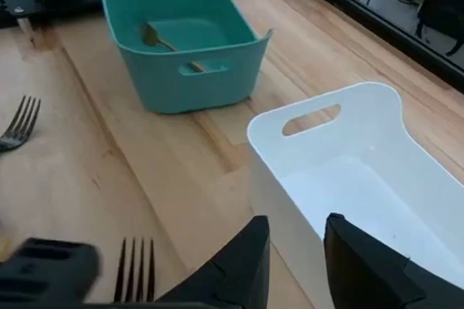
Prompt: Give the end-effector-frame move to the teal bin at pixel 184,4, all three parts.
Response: Travel 11.7 cm to the left, 8.8 cm up and 41.2 cm forward.

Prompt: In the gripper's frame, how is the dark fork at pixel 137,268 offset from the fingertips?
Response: The fingertips will meet the dark fork at pixel 137,268 after a gripper-frame move of 10.2 cm to the left, 10.3 cm down and 11.9 cm forward.

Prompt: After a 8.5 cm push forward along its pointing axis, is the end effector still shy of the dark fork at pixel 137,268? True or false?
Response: true

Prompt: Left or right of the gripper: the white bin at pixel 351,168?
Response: Right, that's it.

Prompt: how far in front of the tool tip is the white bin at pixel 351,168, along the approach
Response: 21.9 cm.

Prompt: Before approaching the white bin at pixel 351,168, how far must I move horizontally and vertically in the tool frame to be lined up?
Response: In gripper coordinates, pointing the fingers straight at the white bin at pixel 351,168 calls for a shift of 6.9 cm to the right and 6.5 cm down.

